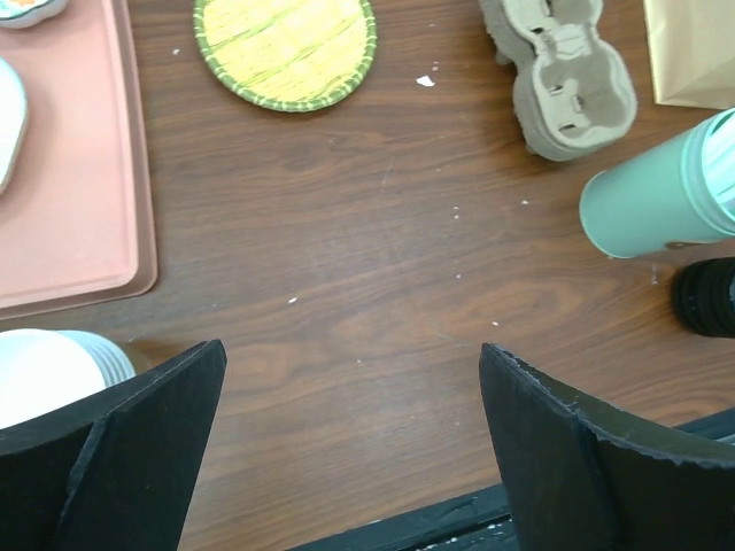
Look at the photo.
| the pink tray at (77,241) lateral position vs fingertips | Left 25.2 cm. |
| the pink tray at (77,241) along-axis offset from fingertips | 20.5 cm. |
